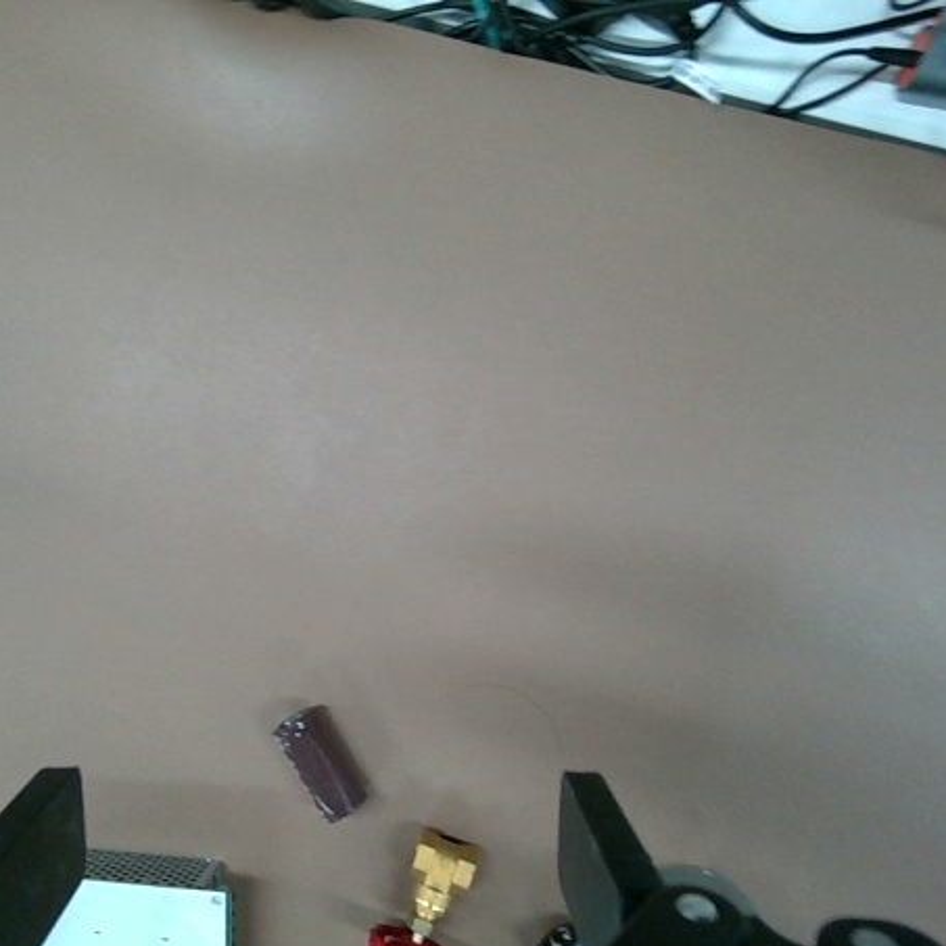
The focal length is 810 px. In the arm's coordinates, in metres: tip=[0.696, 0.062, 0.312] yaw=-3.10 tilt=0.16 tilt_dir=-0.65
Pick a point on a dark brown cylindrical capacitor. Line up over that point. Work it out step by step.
Dark brown cylindrical capacitor: at (308, 736)
Spot straight below the gripper: (424, 623)
Error right in the picture ≈ -0.068 m
Error up in the picture ≈ -0.062 m
Picture right, in the arm's axes = (cos(yaw), sin(yaw)) = (cos(-3.10), sin(-3.10)) = (-0.999, -0.042)
Picture up, in the arm's axes = (-sin(yaw), cos(yaw)) = (0.042, -0.999)
Move = error right × picture right + error up × picture up = -0.068 × (-0.999, -0.042) + (-0.062) × (0.042, -0.999) = (0.065, 0.065) m
Goal = tip + move = (0.696, 0.062) + (0.065, 0.065) = (0.761, 0.127) m
Length of the move = √(0.065² + 0.065²) = 0.092 m
Already lined up (within 0.02 m)? 0.092 ≥ 0.02, so no
